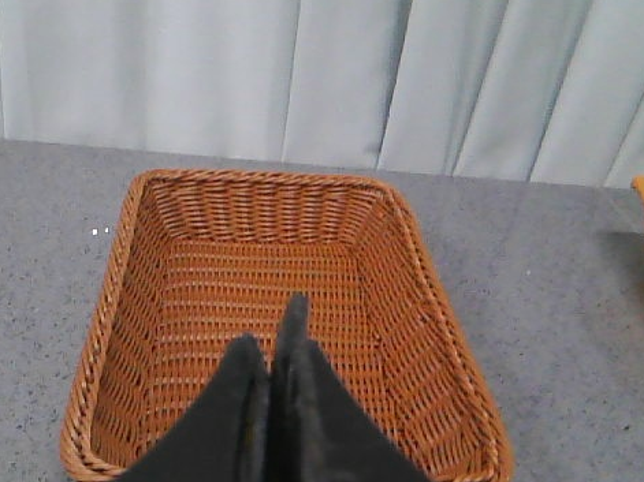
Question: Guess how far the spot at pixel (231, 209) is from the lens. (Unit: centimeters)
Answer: 61.3cm

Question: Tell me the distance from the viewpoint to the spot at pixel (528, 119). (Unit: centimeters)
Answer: 80.5cm

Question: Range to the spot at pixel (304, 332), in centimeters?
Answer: 12.1cm

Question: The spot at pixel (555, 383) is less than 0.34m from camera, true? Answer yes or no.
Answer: no

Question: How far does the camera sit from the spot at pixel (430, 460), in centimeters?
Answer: 42.1cm

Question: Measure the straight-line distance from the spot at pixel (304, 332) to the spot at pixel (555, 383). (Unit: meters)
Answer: 0.461m

